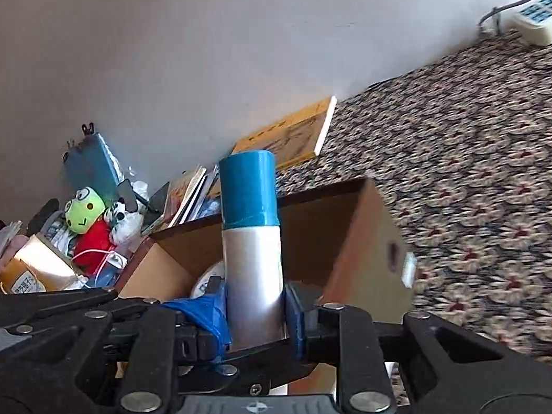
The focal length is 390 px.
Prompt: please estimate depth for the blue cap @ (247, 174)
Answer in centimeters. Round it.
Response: Approx. 11 centimeters

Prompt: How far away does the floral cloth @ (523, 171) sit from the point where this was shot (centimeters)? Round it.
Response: Approx. 31 centimeters

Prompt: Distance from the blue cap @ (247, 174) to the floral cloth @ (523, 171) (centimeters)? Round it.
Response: Approx. 32 centimeters

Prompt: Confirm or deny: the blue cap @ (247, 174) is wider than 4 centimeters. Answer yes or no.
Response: No

